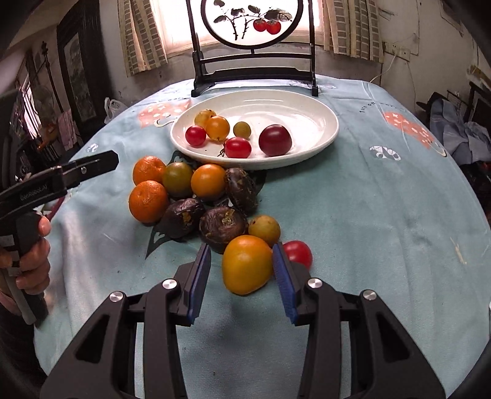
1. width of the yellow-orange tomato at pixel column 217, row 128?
0.035 m.
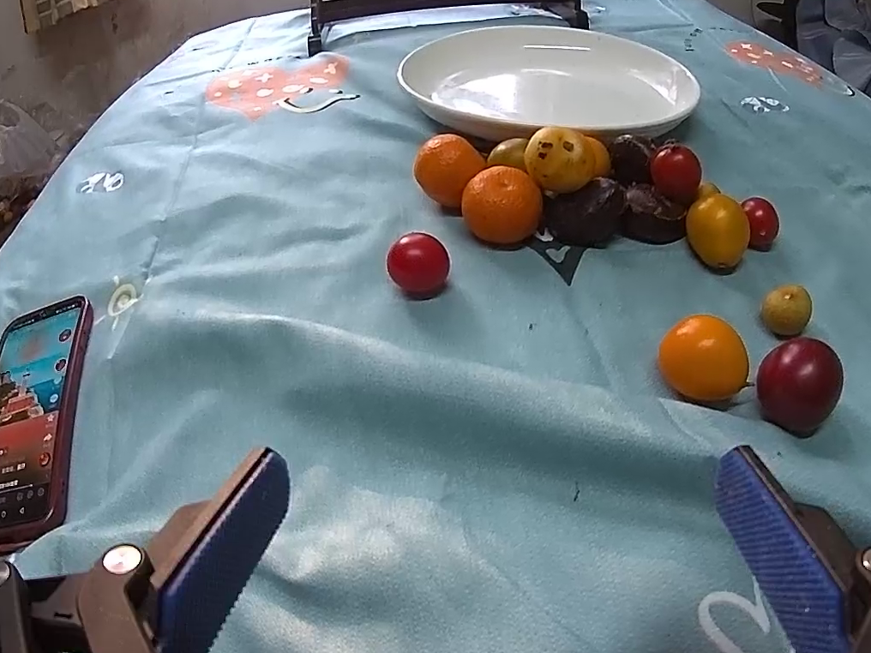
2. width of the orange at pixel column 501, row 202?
0.044 m.
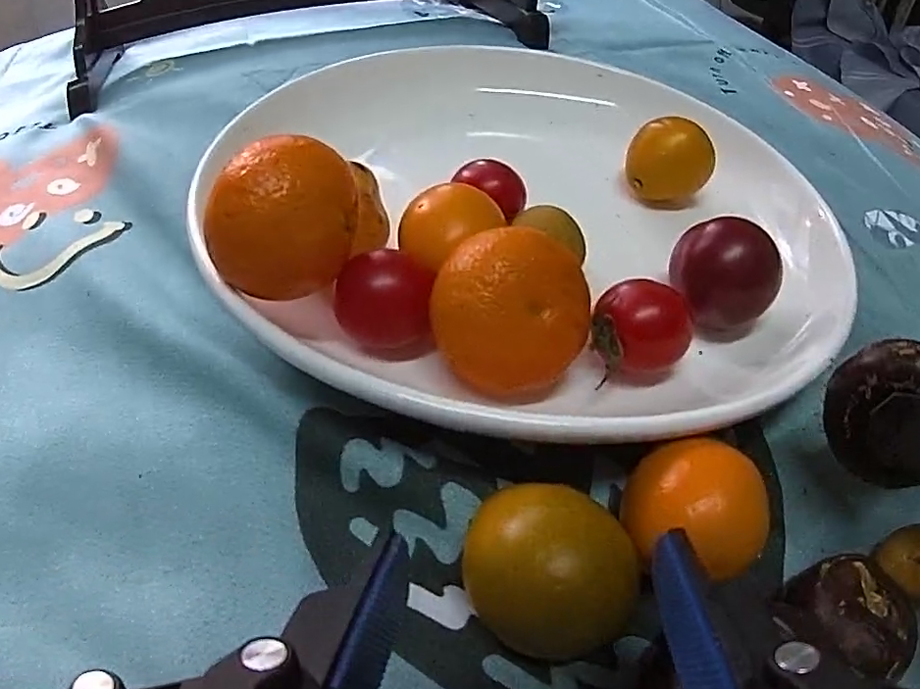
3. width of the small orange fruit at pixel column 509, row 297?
0.043 m.
